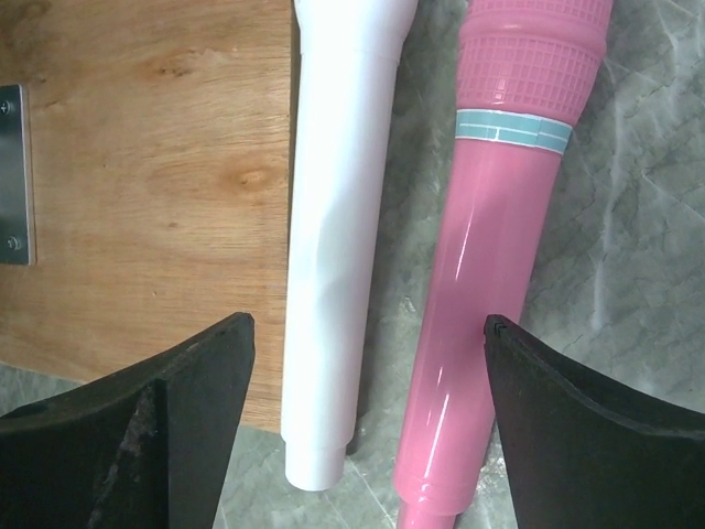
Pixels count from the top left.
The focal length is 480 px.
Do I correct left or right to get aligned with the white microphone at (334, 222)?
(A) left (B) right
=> A
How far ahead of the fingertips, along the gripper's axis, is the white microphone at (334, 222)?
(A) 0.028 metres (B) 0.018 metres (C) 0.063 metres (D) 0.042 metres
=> D
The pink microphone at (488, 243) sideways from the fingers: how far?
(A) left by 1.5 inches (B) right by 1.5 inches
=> B
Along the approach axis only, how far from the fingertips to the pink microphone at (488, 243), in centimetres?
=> 1.9 centimetres.
